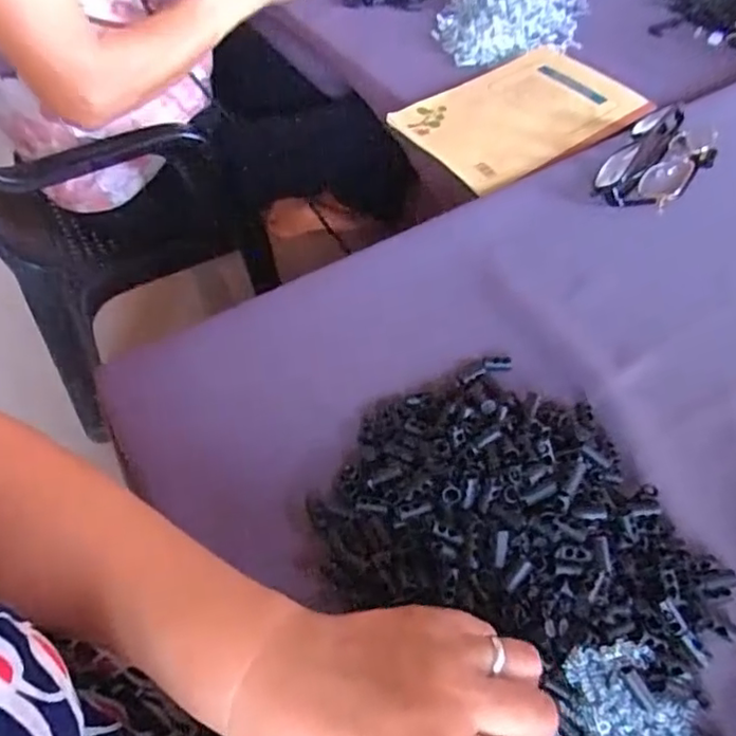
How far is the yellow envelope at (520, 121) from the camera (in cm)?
59.7
